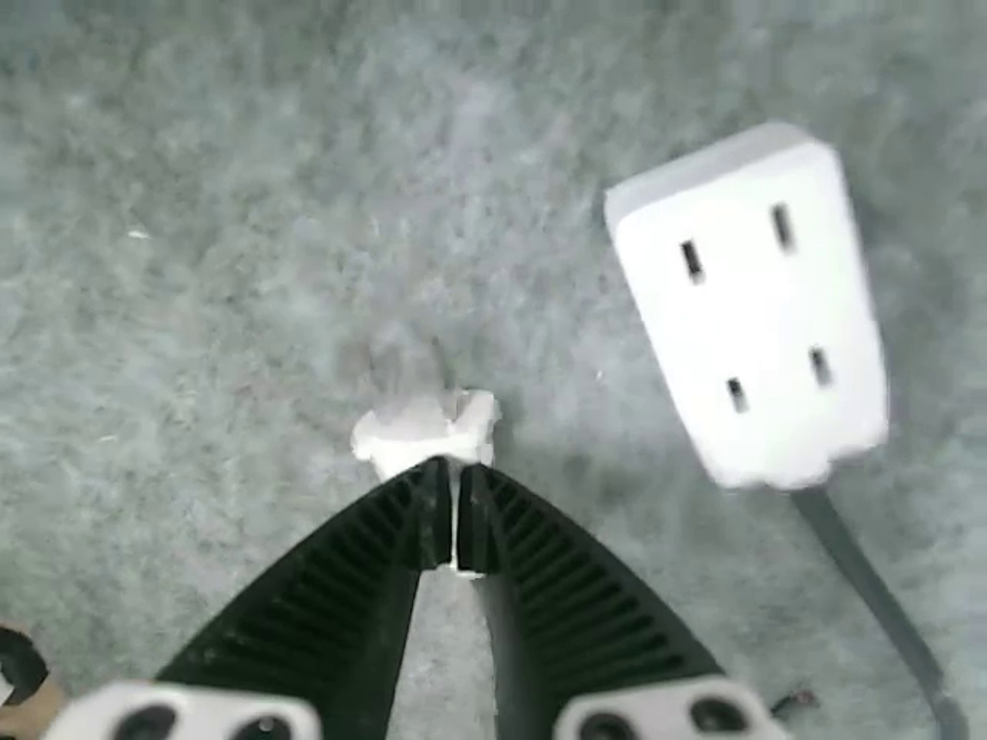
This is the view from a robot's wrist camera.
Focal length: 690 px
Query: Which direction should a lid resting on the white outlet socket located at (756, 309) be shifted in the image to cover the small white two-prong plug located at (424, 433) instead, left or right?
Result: left
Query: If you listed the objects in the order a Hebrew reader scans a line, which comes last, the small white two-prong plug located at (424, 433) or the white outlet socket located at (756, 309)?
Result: the small white two-prong plug
